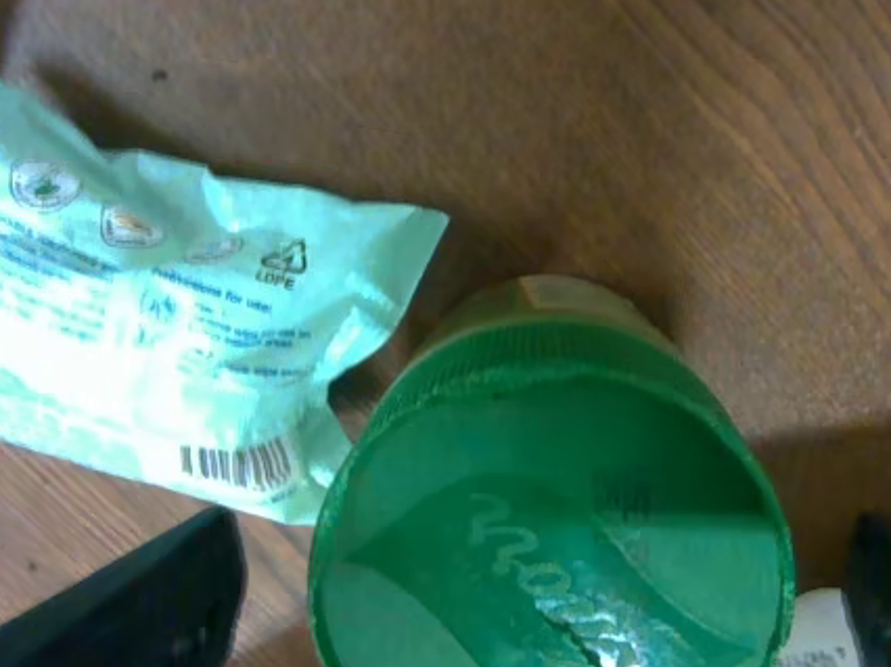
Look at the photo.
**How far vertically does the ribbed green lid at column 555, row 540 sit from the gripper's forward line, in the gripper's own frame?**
Nudge it 0.2 inches up.

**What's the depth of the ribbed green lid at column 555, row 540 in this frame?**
It's 3.5 inches away.

